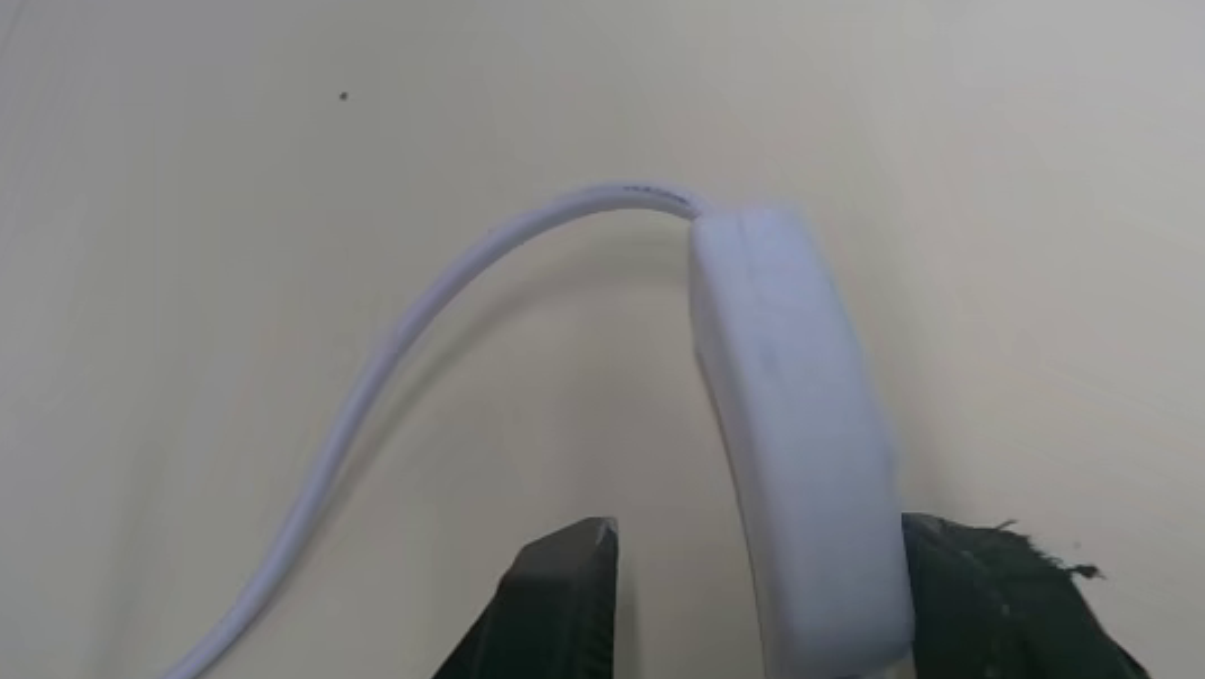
What's the range from the camera to the small white plastic inline switch, in cm? A rough figure will do. Answer in a sentence.
The small white plastic inline switch sits about 9cm away.
In this image, is the small white plastic inline switch narrower than 3cm? (yes/no)
Yes
Looking at this picture, how long is the small white plastic inline switch, in cm? A rough figure will do. Answer in a sentence.
I'd put the small white plastic inline switch at 5cm.
